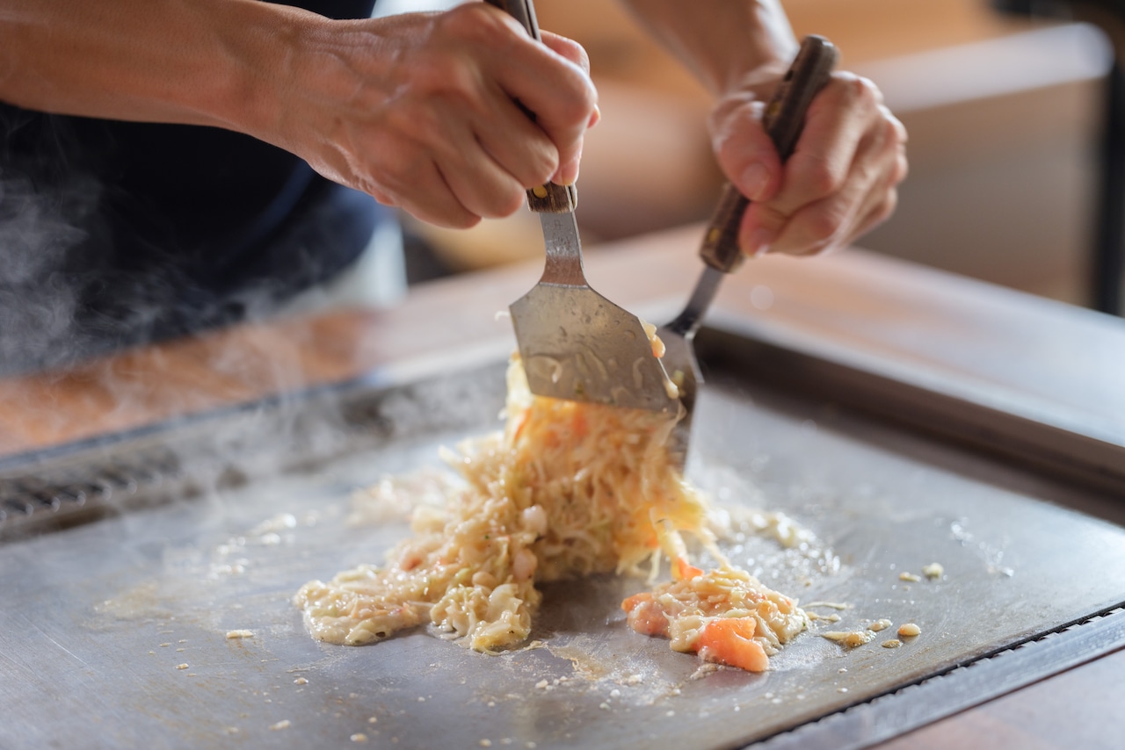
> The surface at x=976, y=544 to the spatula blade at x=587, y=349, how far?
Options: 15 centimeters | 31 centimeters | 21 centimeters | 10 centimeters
21 centimeters
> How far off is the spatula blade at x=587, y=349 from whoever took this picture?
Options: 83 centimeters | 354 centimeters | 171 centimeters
83 centimeters
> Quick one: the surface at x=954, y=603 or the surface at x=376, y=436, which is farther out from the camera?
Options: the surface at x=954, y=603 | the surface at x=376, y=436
the surface at x=376, y=436
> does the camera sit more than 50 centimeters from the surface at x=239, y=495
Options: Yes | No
Yes
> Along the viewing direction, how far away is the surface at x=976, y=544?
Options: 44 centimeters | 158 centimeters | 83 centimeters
83 centimeters
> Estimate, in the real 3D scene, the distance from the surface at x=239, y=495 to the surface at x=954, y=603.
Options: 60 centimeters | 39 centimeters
39 centimeters
